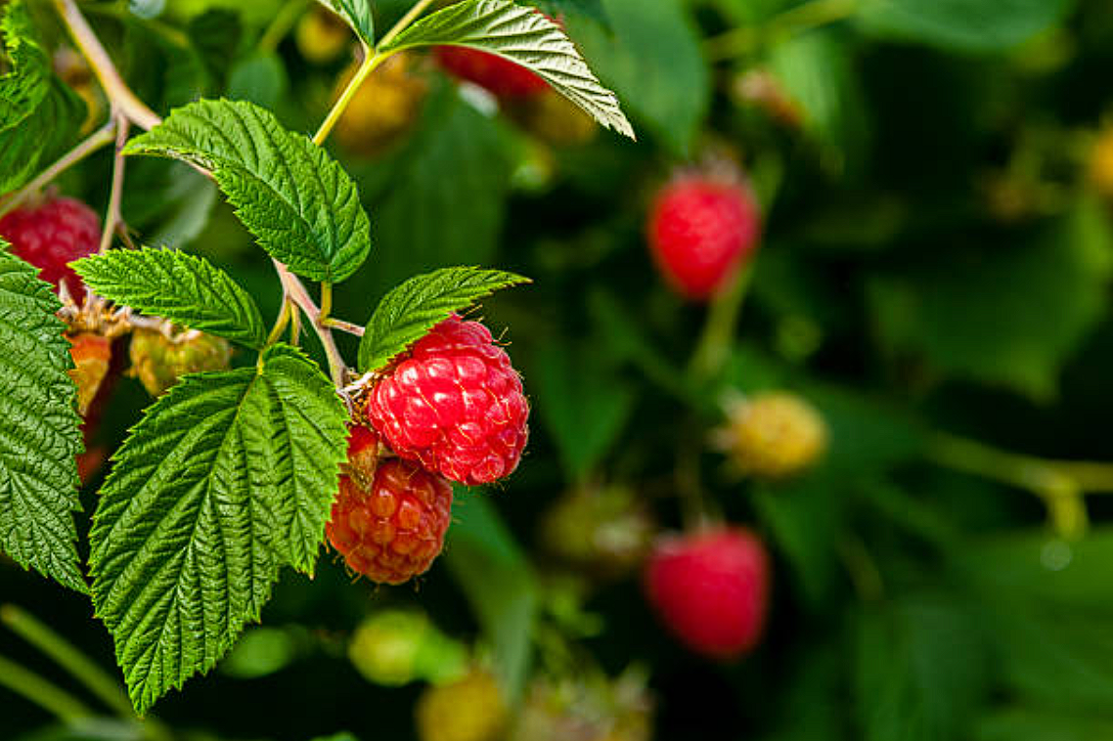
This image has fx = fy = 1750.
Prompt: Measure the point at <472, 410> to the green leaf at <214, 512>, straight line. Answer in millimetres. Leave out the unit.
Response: 34

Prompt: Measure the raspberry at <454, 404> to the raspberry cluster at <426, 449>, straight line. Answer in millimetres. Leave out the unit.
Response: 8

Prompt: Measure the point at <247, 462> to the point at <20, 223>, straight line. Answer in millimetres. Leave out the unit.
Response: 62

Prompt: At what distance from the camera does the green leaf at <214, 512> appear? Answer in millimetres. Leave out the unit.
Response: 213

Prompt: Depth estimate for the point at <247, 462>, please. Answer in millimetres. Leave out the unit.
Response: 216

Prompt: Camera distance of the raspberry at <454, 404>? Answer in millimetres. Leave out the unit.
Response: 218

